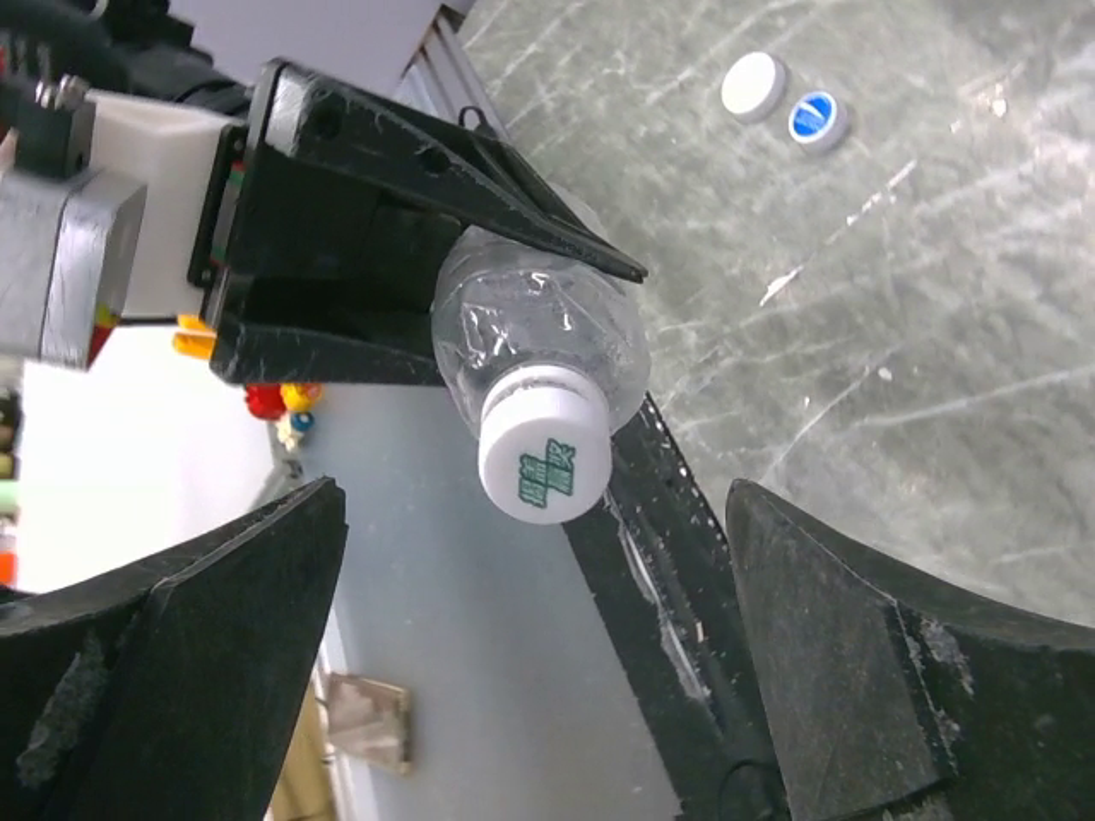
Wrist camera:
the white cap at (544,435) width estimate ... 1.1 in
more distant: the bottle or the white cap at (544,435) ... the bottle
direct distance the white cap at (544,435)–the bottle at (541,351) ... 1.3 in
